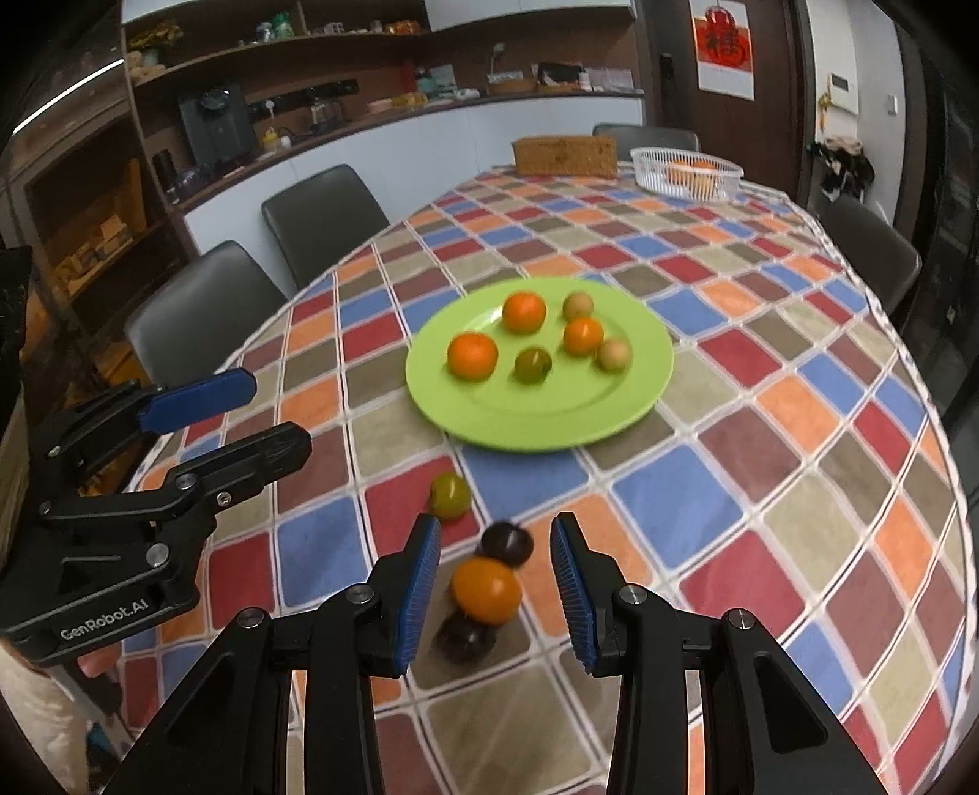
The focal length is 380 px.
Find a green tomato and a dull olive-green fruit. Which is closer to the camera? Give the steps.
Green tomato: at (450, 495), depth ~ 21.9 cm
Dull olive-green fruit: at (532, 366), depth ~ 28.3 cm
Compare the depths: 21.9 < 28.3
Closer: green tomato
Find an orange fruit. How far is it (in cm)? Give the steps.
Position in the image: (474, 354)
Endpoints: (447, 356), (497, 356)
Size in pixels = 497 - 447 = 50 px
Real size ~ 3.9 cm
Depth = focal length * real size / size in pixels = 380 * 3.9 / 50 = 29.6 cm
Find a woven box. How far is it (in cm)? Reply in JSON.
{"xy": [545, 156], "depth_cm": 75.4}
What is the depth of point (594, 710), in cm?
14.4
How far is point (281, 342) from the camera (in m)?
0.43
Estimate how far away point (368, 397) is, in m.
0.32
